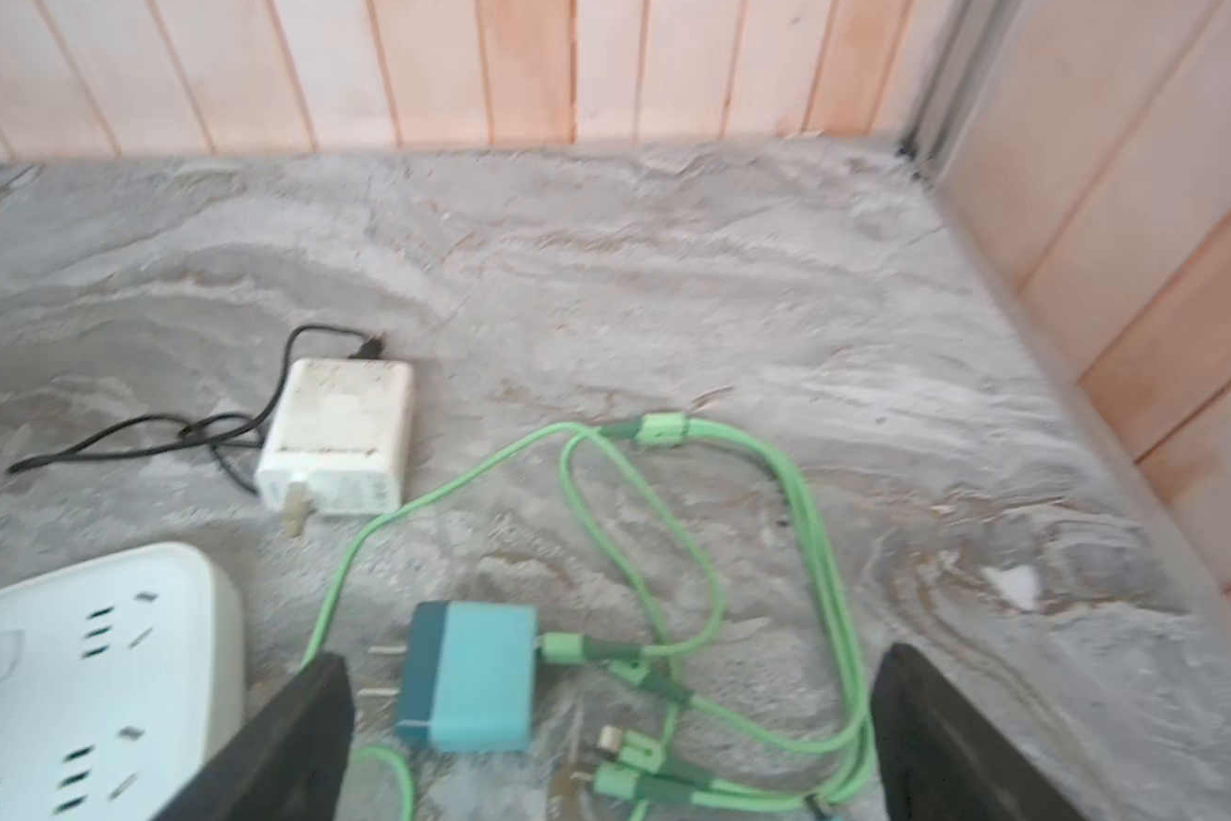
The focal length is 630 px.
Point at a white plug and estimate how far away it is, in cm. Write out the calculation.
Pixel: (337, 441)
Endpoints: (266, 442), (407, 453)
Apparent size = √((407 − 266)² + (453 − 442)²) = 141 px
True size ≈ 5.5 cm
Distance = focal length × true size / apparent size = 630 × 5.5 / 141 = 24.6 cm
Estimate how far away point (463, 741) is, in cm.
20.6
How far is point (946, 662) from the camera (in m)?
0.24
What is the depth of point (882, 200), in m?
0.43
